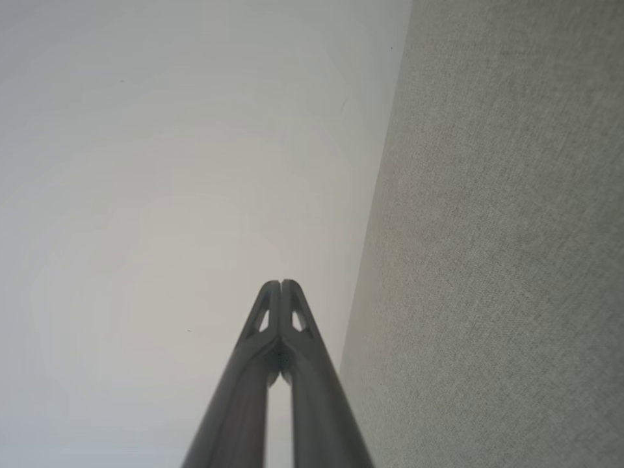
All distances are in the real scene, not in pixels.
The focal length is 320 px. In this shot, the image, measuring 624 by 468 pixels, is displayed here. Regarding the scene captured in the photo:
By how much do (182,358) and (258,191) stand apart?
467mm

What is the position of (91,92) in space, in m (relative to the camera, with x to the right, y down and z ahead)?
(-0.344, -0.223, 0.464)

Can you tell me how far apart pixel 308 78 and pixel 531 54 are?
40.2cm

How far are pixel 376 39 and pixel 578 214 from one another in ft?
1.494

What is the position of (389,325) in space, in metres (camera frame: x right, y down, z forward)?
(0.074, 0.089, 0.324)

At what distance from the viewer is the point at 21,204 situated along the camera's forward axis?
525mm

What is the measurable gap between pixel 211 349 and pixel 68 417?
1.598 ft

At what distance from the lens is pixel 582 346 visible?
136 mm

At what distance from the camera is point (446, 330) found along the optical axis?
0.739ft

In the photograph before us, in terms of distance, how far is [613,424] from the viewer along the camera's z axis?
124 mm

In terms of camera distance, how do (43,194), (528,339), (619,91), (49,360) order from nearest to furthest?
(619,91), (528,339), (43,194), (49,360)

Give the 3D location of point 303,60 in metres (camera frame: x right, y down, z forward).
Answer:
(-0.013, -0.269, 0.495)

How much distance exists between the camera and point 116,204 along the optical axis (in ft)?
1.835

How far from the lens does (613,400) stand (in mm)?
124

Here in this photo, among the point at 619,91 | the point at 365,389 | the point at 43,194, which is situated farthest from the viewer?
the point at 43,194

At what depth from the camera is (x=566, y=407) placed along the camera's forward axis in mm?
142

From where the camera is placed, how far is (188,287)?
0.667 metres

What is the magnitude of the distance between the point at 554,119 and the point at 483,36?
0.080m

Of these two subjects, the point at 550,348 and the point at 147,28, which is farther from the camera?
the point at 147,28

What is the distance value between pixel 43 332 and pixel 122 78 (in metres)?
0.599

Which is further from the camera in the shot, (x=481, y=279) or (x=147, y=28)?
(x=147, y=28)

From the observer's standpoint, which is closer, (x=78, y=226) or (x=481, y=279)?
(x=481, y=279)

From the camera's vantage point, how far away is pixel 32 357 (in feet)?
2.281
